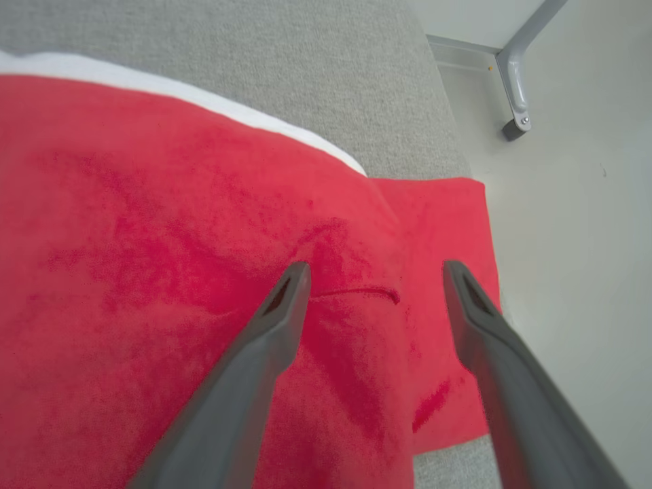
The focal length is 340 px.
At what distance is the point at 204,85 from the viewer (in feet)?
0.618

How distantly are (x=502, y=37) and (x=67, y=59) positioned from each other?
0.850 meters

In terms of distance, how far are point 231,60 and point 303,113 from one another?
50 mm

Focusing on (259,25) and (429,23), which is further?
(429,23)

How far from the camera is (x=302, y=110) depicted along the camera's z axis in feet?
0.669

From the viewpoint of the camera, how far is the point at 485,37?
0.708 meters

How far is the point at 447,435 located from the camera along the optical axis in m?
0.164

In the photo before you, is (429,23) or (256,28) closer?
(256,28)

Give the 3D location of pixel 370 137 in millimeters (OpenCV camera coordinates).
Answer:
(29, -69, 214)

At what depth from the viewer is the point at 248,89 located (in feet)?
0.645

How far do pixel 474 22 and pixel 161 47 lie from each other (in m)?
0.722

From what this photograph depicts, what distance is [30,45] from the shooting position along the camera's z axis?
0.166 metres

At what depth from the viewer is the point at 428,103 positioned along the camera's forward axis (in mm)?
241

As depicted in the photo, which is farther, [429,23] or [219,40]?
[429,23]

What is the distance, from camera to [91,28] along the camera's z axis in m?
0.178

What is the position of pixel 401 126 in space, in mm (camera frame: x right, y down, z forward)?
(52, -81, 226)

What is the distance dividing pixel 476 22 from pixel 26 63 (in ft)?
2.565

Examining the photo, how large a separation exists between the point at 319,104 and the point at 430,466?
219 millimetres

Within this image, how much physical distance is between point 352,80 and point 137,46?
0.408 ft

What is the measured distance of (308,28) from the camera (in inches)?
8.93

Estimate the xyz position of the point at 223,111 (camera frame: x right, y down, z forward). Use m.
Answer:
(-0.052, -0.068, 0.177)
